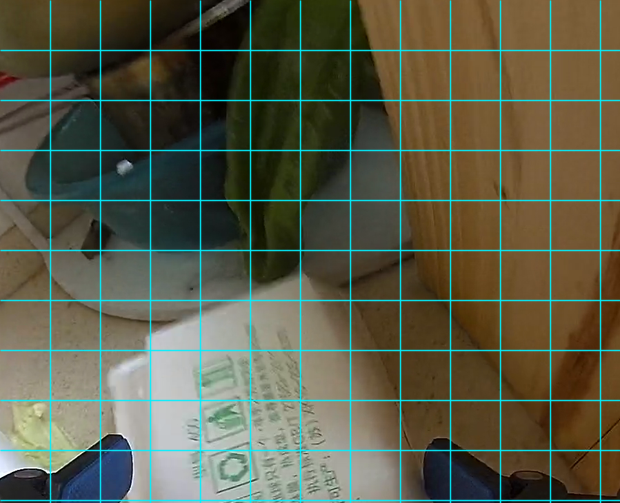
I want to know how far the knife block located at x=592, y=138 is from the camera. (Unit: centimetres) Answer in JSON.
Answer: {"answer_cm": 7.1}
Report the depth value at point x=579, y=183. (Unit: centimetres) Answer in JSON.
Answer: {"answer_cm": 8.0}
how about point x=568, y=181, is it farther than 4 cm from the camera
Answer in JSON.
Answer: {"answer": true}
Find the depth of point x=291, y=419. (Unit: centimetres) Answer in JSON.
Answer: {"answer_cm": 14.6}
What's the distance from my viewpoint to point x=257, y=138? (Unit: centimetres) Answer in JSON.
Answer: {"answer_cm": 18.0}
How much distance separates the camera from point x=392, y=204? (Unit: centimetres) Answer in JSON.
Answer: {"answer_cm": 24.8}
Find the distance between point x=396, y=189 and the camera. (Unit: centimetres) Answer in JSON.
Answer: {"answer_cm": 25.5}
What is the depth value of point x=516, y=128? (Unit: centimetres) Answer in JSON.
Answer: {"answer_cm": 9.1}
